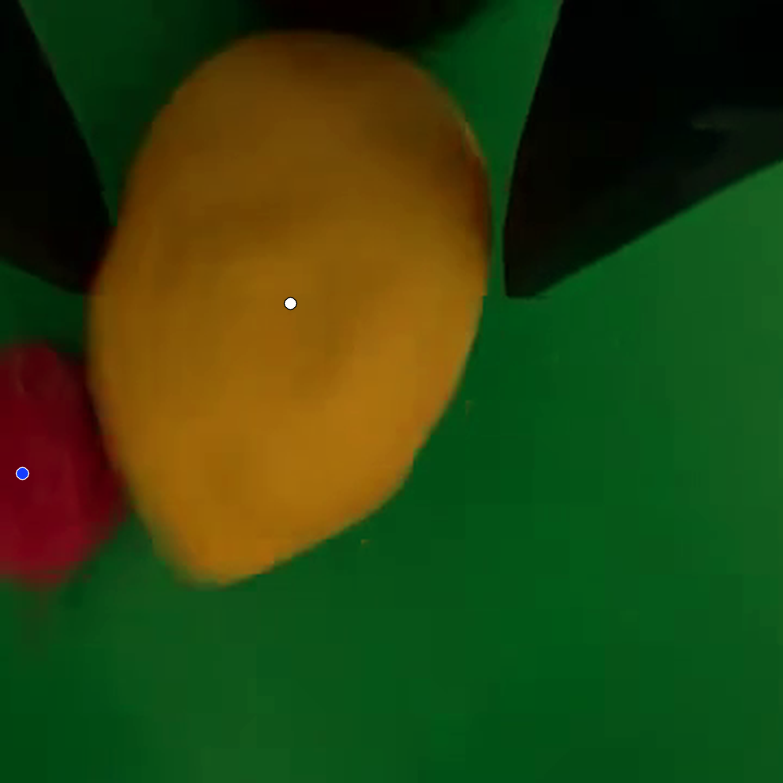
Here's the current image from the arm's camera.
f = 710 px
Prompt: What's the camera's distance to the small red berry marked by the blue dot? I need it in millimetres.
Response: 106 millimeters

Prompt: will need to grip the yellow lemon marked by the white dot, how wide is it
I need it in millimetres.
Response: 52 millimeters

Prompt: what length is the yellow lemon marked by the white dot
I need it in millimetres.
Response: 81 millimeters

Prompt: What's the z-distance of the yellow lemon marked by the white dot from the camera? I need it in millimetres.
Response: 87 millimeters

